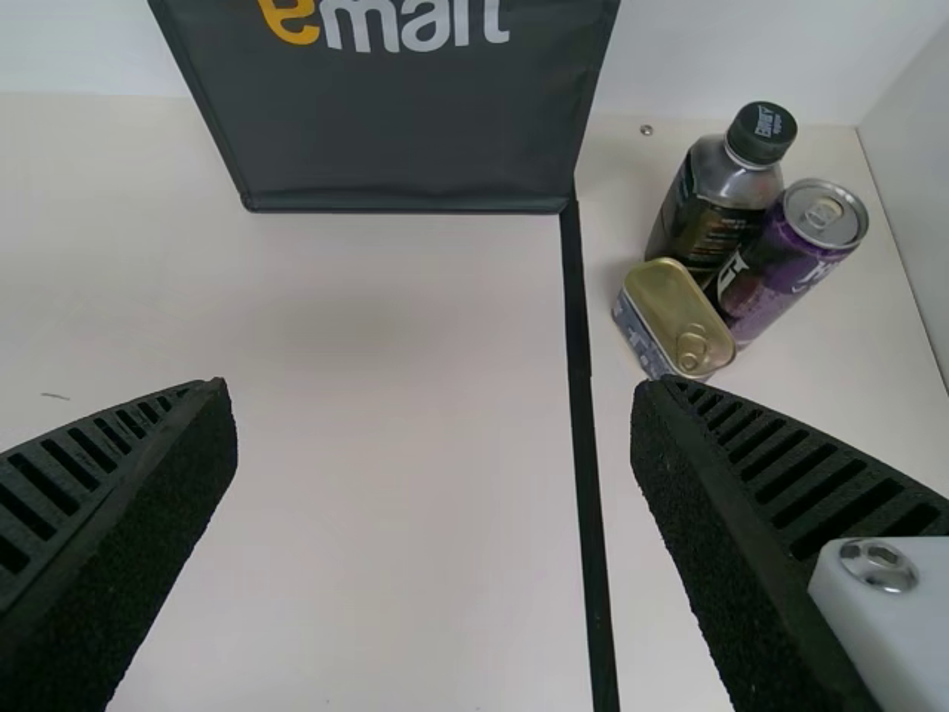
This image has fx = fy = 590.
At full length, the can at (x=819, y=221) measures close to 0.116 m.
In terms of distance to the camera, between the black strip at (x=571, y=244) and the can at (x=819, y=221) the larger belongs to the black strip.
The actual distance between the black strip at (x=571, y=244) and the can at (x=819, y=221) is close to 0.210 m.
The estimated width of the can at (x=819, y=221) is 0.050 m.
